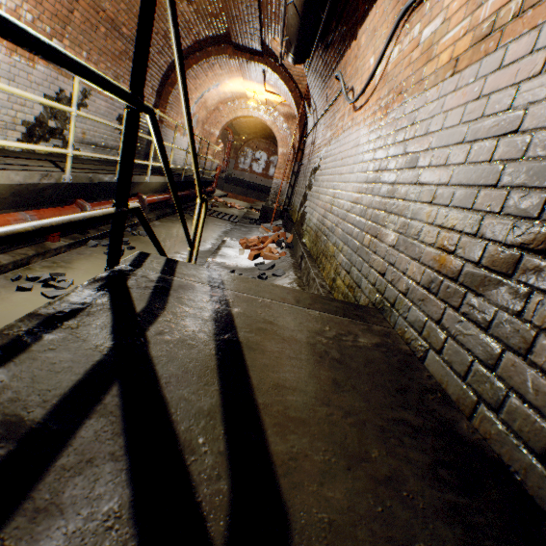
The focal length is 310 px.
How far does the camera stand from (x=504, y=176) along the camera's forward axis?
105 centimetres

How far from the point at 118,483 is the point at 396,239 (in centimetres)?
167

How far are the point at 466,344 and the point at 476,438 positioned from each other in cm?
29

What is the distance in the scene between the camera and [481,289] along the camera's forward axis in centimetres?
104

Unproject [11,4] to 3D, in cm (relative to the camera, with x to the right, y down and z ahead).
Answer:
(-333, -342, 384)

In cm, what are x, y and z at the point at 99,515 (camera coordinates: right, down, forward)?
(-27, 38, 50)

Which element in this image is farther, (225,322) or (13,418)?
(225,322)

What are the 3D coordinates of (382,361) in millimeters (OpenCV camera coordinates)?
(433, 346, 1219)

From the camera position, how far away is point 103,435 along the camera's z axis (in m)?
0.63

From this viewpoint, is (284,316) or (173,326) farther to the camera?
(284,316)

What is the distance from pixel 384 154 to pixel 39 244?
3926mm

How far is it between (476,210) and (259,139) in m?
30.2

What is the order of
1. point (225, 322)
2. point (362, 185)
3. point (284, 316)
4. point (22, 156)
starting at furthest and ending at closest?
1. point (22, 156)
2. point (362, 185)
3. point (284, 316)
4. point (225, 322)

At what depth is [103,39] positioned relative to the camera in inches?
222

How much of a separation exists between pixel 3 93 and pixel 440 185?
558 centimetres

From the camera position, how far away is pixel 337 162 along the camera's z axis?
155 inches

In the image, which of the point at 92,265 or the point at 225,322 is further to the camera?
the point at 92,265

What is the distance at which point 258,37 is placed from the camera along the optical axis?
730 centimetres

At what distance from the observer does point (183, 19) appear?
22.4ft

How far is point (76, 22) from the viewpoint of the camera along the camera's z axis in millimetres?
4915

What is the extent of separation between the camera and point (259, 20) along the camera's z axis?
6.55 m

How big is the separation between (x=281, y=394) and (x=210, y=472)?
1.01ft

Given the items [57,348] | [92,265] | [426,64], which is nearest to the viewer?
[57,348]
